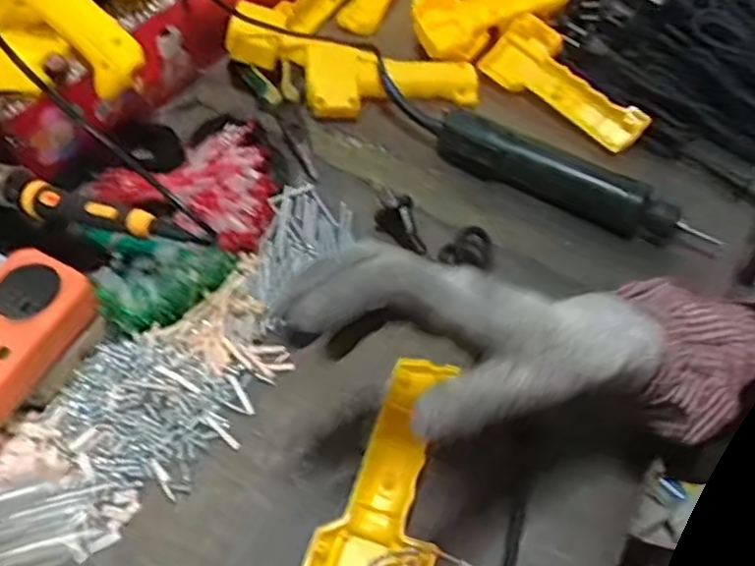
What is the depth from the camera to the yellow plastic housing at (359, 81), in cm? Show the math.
Opposite edges: (306, 80), (478, 80)
Physical size parallel to the image plane ≈ 16.4 cm
Size in pixels = 478 - 306 = 172 px
Focal length ≈ 680 px
Distance from the camera = focal length × physical size / size in pixels = 680 × 16.4 / 172 = 64.8 cm
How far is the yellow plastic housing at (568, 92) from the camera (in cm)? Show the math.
Opposite edges: (498, 37), (636, 141)
Physical size parallel to the image plane ≈ 16.5 cm
Size in pixels = √((636 - 498)² + (141 - 37)²) = 173 px
Distance from the camera = focal length × physical size / size in pixels = 680 × 16.5 / 173 = 64.9 cm
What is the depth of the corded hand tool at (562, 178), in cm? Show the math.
Opposite edges: (438, 129), (719, 246)
Physical size parallel to the image plane ≈ 26.2 cm
Size in pixels = √((719 - 438)² + (246 - 129)²) = 304 px
Distance from the camera = focal length × physical size / size in pixels = 680 × 26.2 / 304 = 58.6 cm
